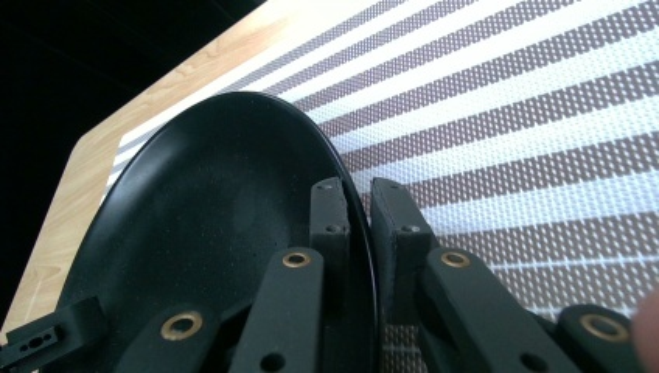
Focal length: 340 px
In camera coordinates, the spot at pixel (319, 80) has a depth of 19.5 centimeters.
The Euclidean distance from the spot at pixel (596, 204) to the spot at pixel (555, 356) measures 7.1 centimeters.
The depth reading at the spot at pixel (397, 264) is 7.6 centimeters.
